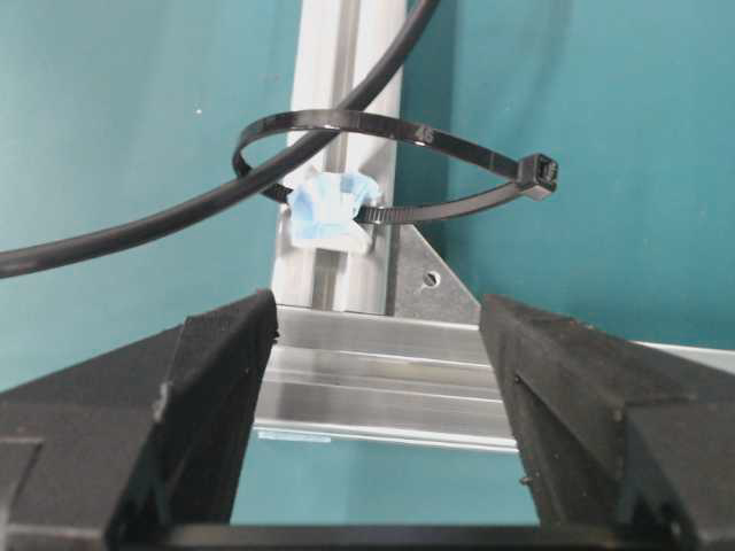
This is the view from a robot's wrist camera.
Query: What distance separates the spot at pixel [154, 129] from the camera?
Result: 0.229 m
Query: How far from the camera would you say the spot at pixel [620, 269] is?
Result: 0.224 m
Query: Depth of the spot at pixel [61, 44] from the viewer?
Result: 0.236 m
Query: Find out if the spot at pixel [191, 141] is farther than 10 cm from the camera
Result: Yes
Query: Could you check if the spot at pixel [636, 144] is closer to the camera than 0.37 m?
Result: Yes
